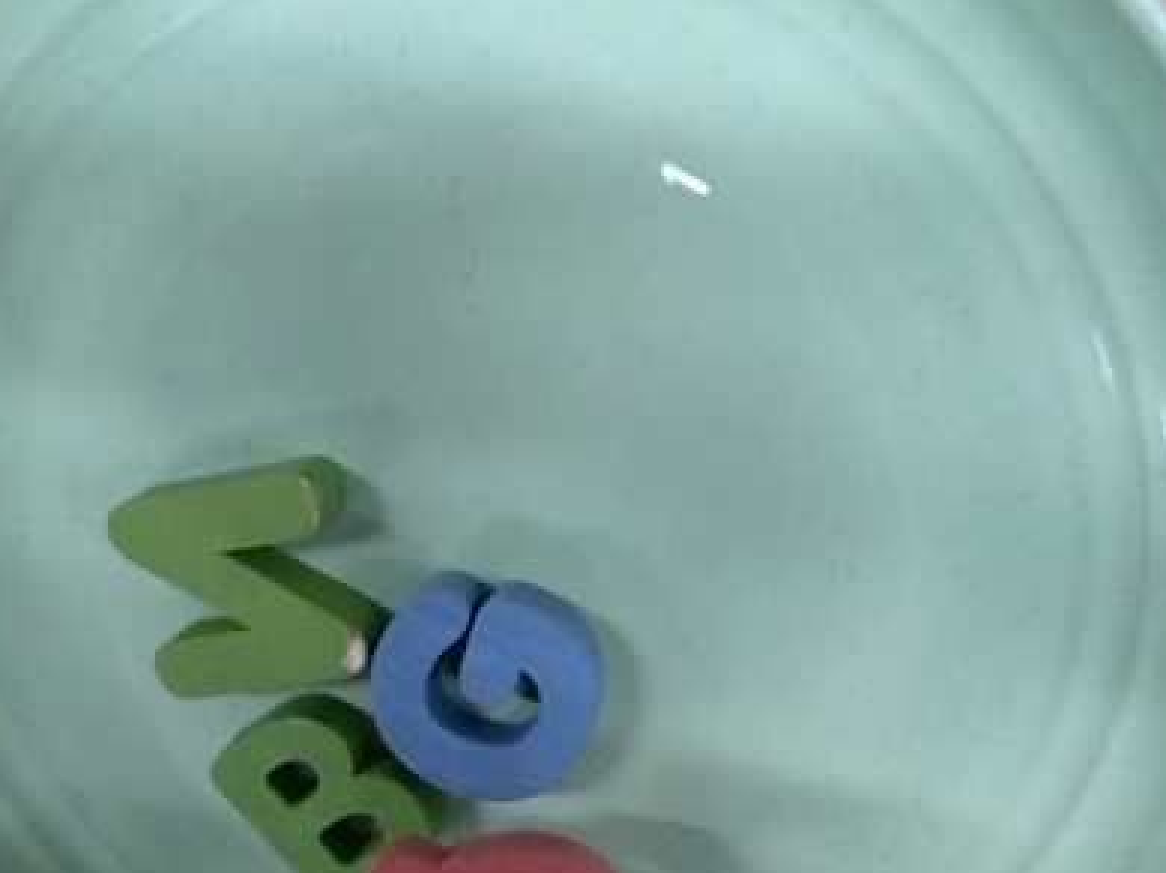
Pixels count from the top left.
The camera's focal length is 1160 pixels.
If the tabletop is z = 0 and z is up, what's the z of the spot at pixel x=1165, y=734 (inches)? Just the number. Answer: 0.6
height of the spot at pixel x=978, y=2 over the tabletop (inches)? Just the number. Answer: 0.6
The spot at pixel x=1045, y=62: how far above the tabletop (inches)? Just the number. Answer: 0.7
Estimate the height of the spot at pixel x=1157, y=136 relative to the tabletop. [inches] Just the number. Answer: 0.9
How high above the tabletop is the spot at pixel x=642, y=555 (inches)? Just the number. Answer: 0.0
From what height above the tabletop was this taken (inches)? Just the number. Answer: 5.9
